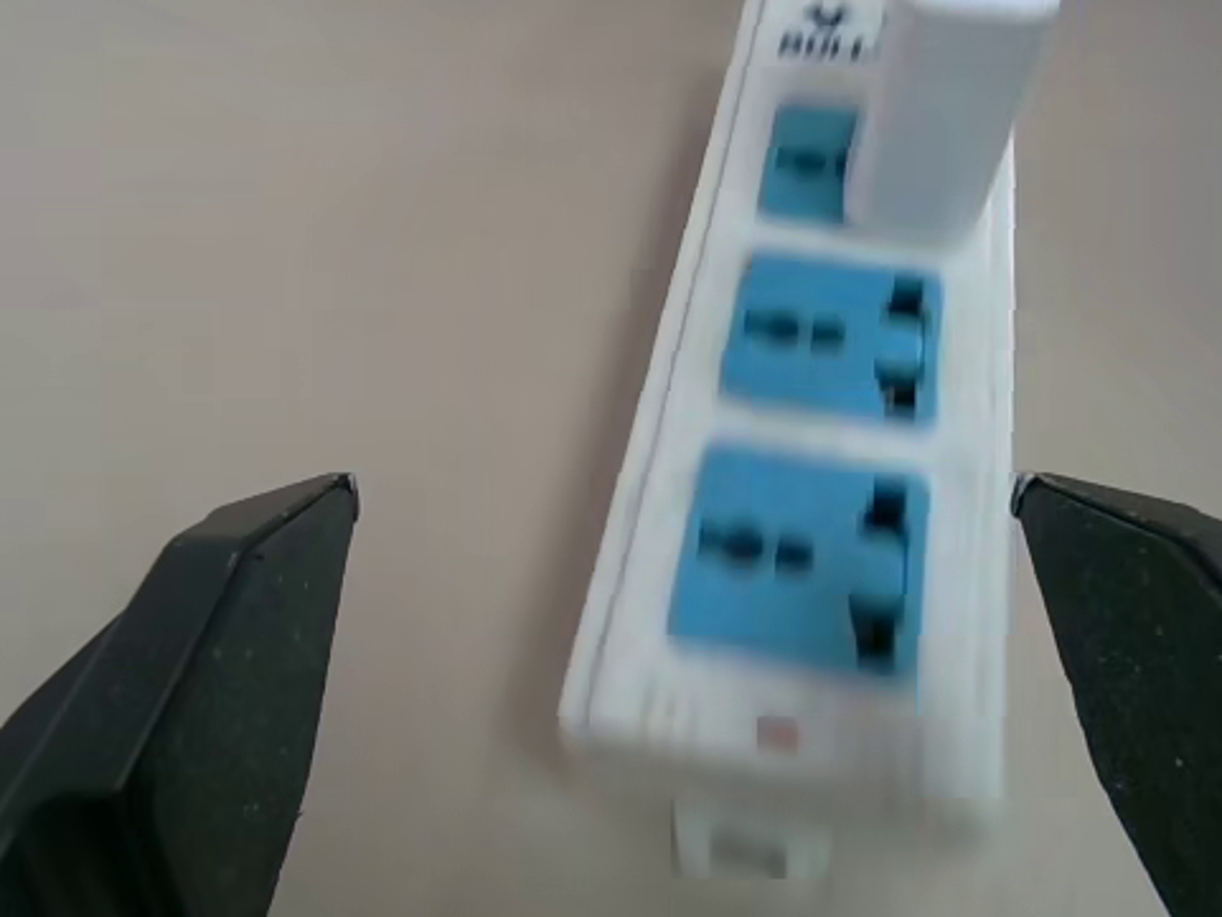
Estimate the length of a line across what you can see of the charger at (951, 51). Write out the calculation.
True span: about 2.0 cm
Edges: (883, 37), (1032, 69)
Span in pixels = sqrt((1032 - 883)^2 + (69 - 37)^2) = 152 px
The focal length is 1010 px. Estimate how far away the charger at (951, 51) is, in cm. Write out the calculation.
Distance = focal length * true span / span in pixels = 1010 * 2.0 / 152 = 13.3 cm
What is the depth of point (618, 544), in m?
0.13
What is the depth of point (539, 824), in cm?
15.7
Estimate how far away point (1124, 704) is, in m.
0.09
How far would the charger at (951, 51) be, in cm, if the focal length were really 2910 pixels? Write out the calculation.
Distance = focal length * true span / span in pixels = 2910 * 2.0 / 152 = 38.3 cm
